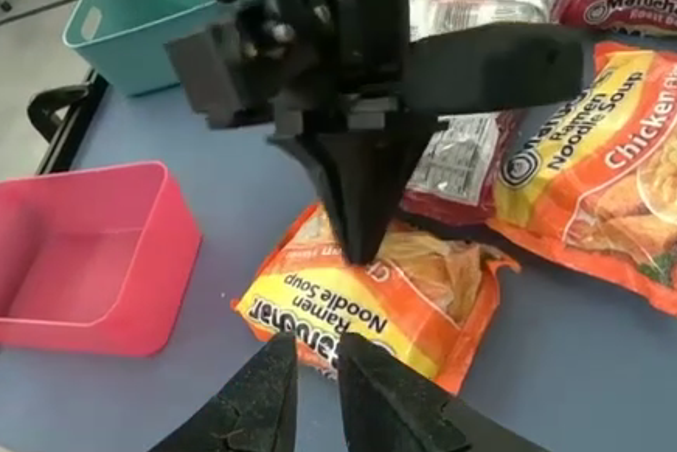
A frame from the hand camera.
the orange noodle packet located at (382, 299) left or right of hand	Right.
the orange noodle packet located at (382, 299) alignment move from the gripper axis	Right 1.8 in / down 1.9 in.
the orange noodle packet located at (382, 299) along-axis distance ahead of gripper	5.5 in.
